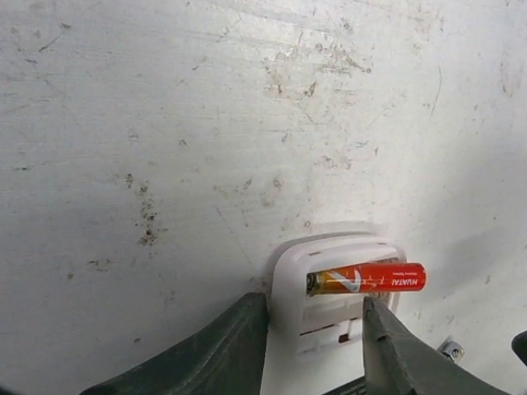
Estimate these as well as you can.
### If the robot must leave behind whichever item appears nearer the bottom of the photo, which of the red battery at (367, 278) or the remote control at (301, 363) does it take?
the red battery

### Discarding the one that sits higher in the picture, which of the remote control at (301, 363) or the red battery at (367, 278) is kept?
the remote control

